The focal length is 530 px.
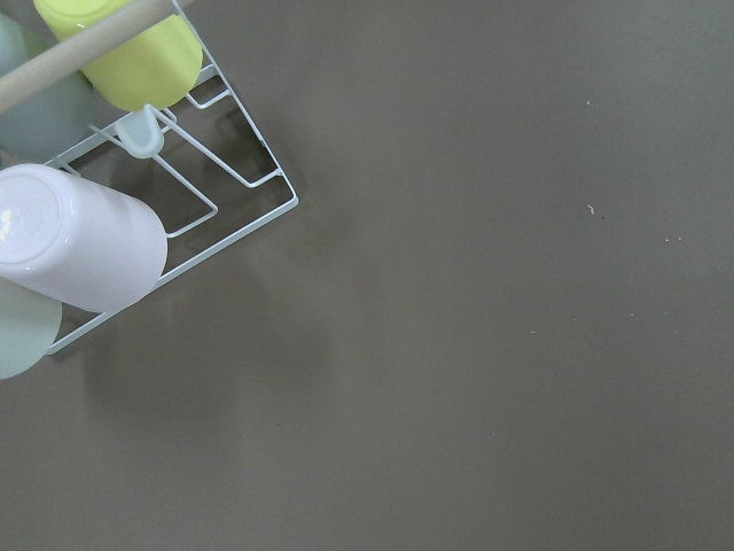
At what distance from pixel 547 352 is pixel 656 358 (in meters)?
0.08

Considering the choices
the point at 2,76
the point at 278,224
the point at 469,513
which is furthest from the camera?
the point at 278,224

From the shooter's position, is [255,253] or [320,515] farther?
[255,253]

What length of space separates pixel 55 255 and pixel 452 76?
314 mm

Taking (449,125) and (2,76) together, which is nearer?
(2,76)

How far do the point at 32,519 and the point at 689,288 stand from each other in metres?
0.51

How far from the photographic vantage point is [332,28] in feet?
1.42

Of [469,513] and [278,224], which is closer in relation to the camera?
[469,513]

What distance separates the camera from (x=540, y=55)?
0.42 metres

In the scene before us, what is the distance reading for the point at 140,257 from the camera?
300 mm

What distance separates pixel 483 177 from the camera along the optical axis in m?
0.41

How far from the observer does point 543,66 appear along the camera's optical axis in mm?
423

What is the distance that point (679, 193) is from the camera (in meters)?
0.41

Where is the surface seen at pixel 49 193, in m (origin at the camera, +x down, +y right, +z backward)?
(-0.039, -0.147, -0.247)

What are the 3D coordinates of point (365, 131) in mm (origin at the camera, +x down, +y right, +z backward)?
(-116, -2, -419)

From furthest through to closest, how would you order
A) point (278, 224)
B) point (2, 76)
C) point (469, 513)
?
point (278, 224), point (469, 513), point (2, 76)

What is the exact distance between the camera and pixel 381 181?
16.26 inches

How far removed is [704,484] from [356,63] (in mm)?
407

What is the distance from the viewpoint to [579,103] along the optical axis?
1.371ft

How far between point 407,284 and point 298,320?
8.6cm

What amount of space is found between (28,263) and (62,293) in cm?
3.4

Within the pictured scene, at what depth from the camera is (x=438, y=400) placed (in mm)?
389

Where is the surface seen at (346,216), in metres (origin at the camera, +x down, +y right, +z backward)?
(-0.048, -0.016, -0.410)
